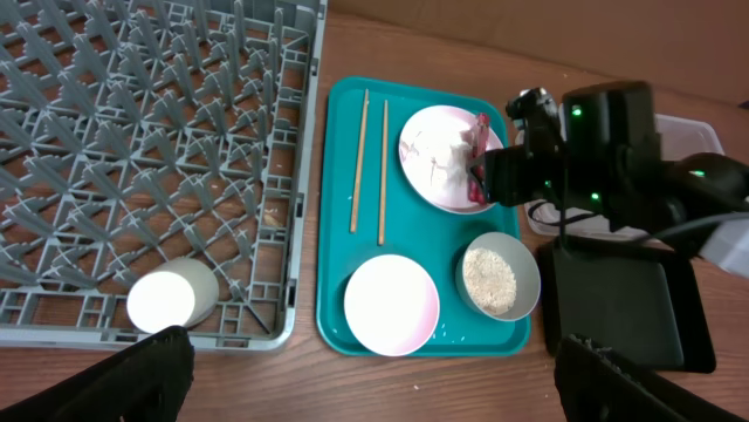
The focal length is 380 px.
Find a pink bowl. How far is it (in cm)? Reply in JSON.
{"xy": [391, 300], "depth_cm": 48.2}
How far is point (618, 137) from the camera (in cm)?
33.9
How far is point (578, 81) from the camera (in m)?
0.758
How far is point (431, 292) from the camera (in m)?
0.480
